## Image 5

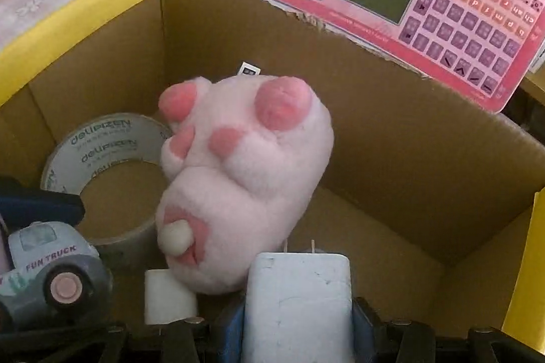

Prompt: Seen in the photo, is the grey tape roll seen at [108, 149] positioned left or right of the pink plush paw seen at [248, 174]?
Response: left

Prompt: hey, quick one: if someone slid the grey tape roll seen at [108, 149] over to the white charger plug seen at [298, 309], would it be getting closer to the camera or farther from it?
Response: closer

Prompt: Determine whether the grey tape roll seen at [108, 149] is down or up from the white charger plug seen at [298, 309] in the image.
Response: up

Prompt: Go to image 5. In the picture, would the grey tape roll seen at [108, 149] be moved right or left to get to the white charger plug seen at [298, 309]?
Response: right

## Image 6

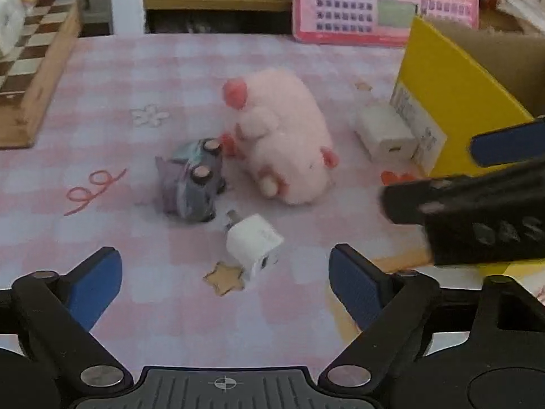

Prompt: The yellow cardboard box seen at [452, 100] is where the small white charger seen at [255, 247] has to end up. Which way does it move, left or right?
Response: right

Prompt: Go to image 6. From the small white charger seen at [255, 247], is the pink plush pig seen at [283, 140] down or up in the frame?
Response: up

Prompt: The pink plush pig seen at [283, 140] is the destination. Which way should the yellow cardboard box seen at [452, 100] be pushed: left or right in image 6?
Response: left

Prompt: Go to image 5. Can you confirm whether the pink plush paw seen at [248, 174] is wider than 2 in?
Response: yes

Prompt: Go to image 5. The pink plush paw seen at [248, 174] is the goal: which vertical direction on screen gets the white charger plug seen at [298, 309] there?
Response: up

